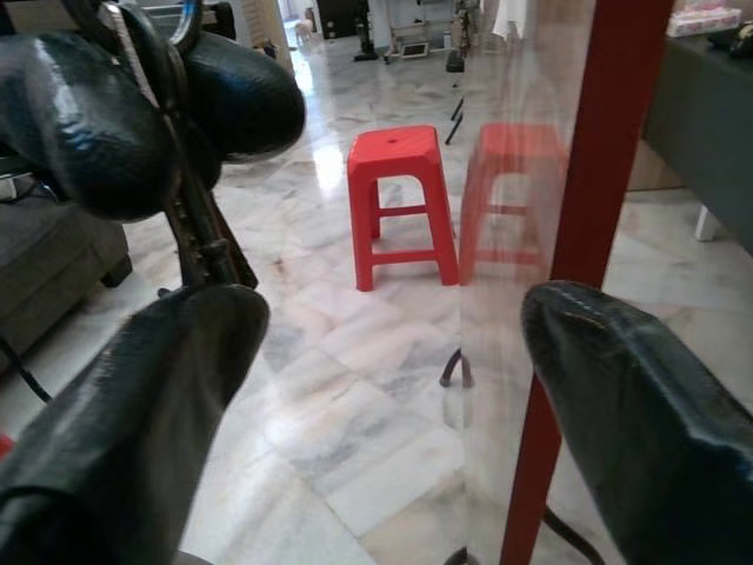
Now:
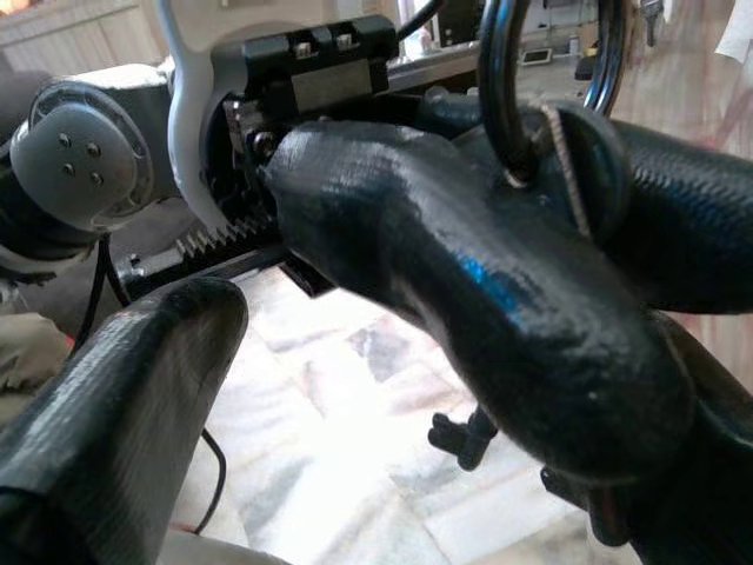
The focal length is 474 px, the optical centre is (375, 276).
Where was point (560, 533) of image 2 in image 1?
[450, 487]
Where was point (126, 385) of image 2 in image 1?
on the gripper
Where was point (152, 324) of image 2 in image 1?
on the gripper
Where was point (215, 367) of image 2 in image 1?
on the gripper
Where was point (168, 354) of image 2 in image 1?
out of view
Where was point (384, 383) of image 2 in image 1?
[279, 372]
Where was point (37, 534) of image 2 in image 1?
on the gripper
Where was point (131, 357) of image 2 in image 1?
on the gripper
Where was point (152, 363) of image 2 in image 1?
on the gripper
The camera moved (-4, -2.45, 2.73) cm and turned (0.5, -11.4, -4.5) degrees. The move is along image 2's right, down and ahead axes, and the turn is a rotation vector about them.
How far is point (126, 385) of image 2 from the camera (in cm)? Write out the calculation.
In image 1: it moves with the camera, so can't triangulate
Depth by eye ≈ 5.9 cm
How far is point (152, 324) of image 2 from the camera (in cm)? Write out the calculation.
In image 1: it moves with the camera, so can't triangulate
Depth by eye ≈ 6.9 cm
